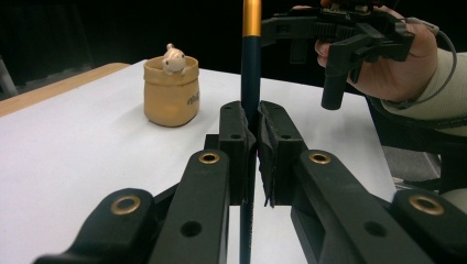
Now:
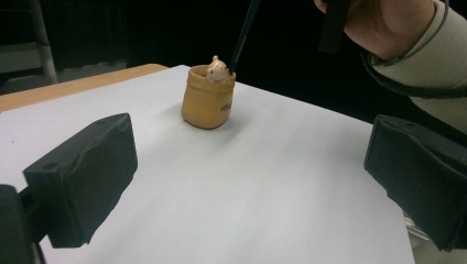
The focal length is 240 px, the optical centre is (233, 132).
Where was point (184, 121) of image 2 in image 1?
[149, 122]
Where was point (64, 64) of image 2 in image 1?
[25, 77]
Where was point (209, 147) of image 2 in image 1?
[180, 147]
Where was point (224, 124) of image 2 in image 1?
[194, 118]
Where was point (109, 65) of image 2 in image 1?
[76, 71]
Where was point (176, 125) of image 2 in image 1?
[140, 128]
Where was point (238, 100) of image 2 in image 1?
[207, 89]
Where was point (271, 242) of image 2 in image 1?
[257, 246]
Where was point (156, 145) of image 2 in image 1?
[118, 155]
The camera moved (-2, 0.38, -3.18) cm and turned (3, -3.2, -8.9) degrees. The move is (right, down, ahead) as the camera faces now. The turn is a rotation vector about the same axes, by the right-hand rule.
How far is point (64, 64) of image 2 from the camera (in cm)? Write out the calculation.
In image 1: (25, 77)
Lens distortion: small
Without the rotation = (25, 77) rotated by (-3, 3.2, 8.9) degrees = (59, 64)
Parallax in x = 59 - 64 = -5 px, too small to triangulate
Estimated depth ≈ 209.3 cm
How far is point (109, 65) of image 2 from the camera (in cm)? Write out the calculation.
In image 1: (76, 71)
Lens distortion: small
Without the rotation = (76, 71) rotated by (-3, 3.2, 8.9) degrees = (106, 65)
Parallax in x = 106 - 109 = -3 px, too small to triangulate
Estimated depth ≈ 247.7 cm
